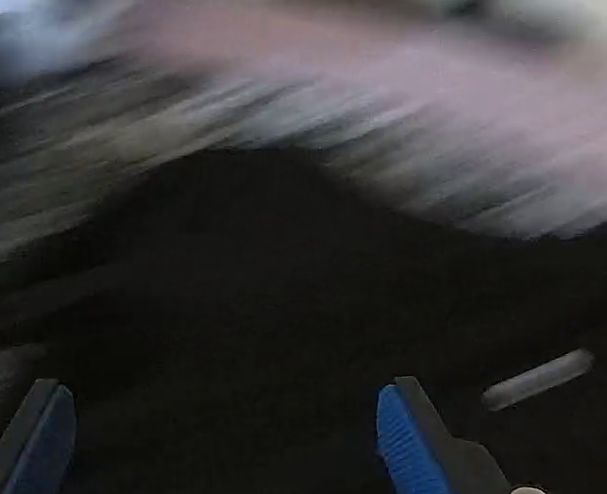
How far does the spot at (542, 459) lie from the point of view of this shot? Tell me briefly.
The depth of the spot at (542, 459) is 30.4 cm.
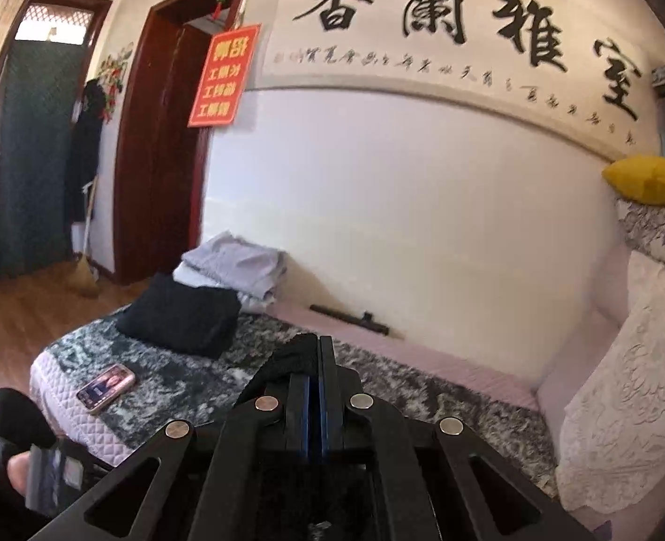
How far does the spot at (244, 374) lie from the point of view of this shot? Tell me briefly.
The depth of the spot at (244, 374) is 73.3 cm.
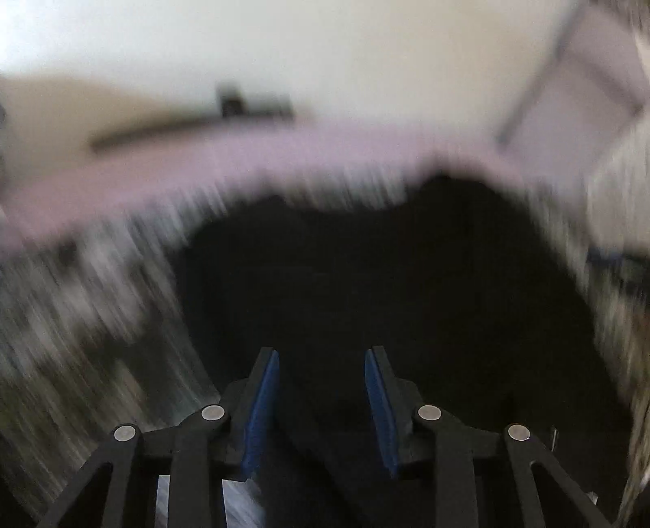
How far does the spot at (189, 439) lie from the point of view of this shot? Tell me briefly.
The depth of the spot at (189, 439) is 5.8 cm.
